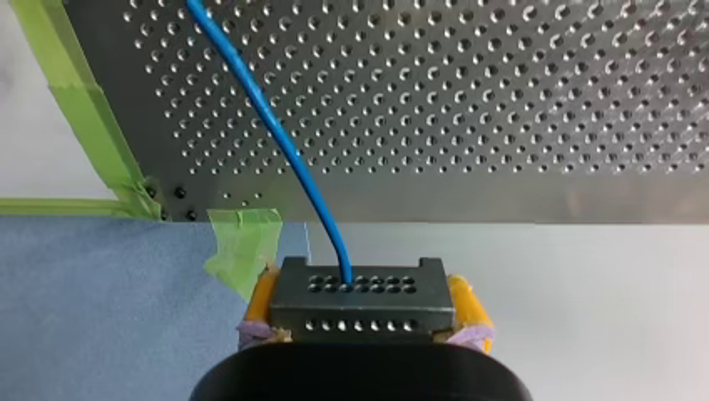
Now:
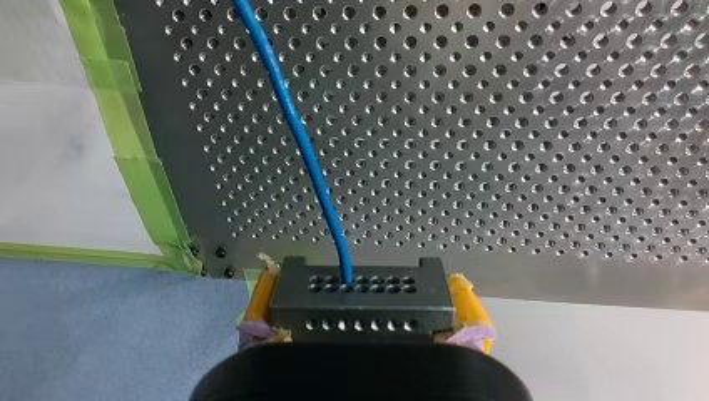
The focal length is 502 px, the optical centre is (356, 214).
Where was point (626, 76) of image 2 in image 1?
out of view
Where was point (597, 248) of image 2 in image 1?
[582, 160]
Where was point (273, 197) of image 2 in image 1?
[230, 124]
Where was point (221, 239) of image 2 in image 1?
[178, 177]
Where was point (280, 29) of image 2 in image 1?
out of view
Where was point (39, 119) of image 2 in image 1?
out of view
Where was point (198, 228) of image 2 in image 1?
[152, 166]
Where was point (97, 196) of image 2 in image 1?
[37, 135]
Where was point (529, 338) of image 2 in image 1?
[513, 267]
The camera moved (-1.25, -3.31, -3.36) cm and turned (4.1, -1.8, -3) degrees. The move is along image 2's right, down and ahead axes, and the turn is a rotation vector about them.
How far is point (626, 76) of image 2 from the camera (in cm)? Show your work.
In image 1: out of view, so can't triangulate
Depth ≈ 33.3 cm
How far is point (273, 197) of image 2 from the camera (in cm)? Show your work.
In image 1: (230, 124)
Lens distortion: small
With the camera's turn undone = (230, 124) rotated by (-4.1, 1.8, 3) degrees = (252, 155)
Shift in y = 155 − 197 = -42 px
Pixels from centre = 155 − 214 = -59 px
Depth = (focal length × move down − pixels from centre × move ahead) ÷ shift = (502 × (-3.31) − (-59) × (-3.36)) ÷ (-42) = (-1661.62 − 198.24) ÷ (-42) = -1859.86 ÷ (-42) = 44.3 cm
